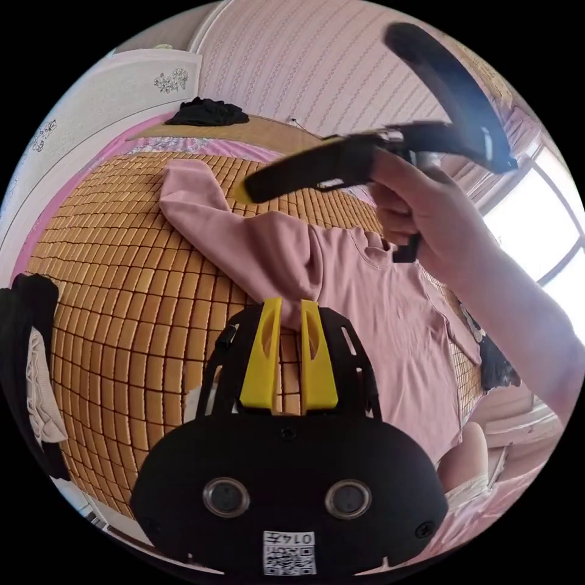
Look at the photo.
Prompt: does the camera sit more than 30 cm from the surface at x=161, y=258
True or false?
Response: false

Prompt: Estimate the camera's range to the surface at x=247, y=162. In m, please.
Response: It's roughly 0.377 m from the lens.

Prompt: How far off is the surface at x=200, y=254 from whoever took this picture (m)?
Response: About 0.216 m from the camera.

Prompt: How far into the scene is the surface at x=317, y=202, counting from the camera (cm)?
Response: About 39.1 cm from the camera.

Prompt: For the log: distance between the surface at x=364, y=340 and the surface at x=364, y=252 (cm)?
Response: It comes to 19.3 cm.

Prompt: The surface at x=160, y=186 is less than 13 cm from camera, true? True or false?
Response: false

